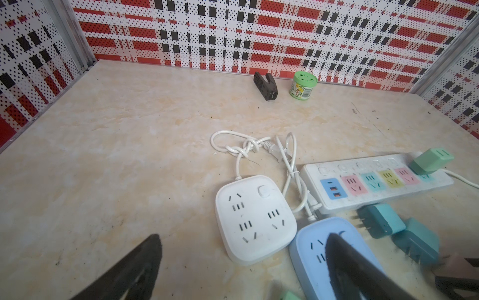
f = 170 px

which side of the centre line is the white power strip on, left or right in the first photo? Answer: Right
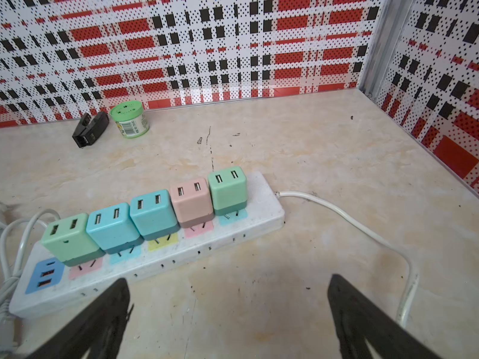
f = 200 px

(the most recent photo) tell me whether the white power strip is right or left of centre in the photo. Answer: Left
